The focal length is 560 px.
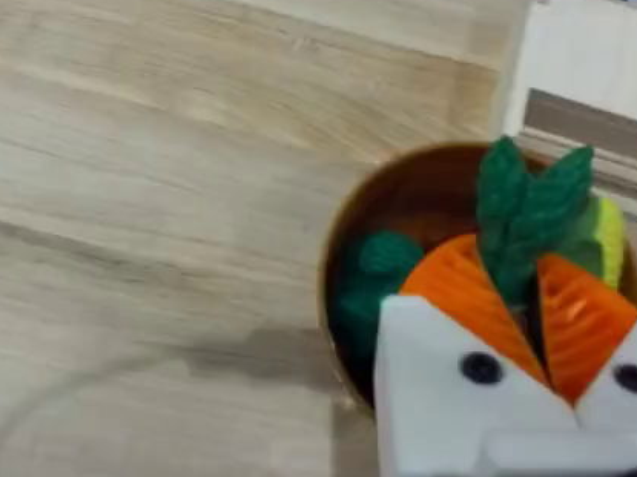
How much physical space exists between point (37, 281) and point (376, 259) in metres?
0.20

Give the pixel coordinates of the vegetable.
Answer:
(527, 213)

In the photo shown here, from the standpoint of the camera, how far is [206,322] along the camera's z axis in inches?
12.53

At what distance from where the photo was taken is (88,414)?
0.994 feet

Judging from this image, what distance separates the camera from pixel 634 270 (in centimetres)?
23.2

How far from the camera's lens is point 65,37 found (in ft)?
1.22

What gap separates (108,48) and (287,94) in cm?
11.9

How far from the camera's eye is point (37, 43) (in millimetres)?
371

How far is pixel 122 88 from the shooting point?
0.36 meters

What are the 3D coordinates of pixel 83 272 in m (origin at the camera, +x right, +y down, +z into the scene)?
(-0.131, 0.019, 0.326)

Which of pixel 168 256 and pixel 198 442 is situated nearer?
pixel 198 442

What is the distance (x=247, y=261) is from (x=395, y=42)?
7.17 inches

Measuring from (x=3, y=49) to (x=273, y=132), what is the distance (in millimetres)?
179

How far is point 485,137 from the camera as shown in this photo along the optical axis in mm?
353

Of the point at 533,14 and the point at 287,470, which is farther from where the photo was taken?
the point at 533,14

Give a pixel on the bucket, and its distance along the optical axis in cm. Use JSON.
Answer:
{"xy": [404, 198], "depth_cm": 27.6}

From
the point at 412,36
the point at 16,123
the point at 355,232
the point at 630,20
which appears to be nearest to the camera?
the point at 355,232

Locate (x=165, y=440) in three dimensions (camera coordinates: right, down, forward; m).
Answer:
(-0.079, 0.106, 0.300)

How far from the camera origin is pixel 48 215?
336 millimetres
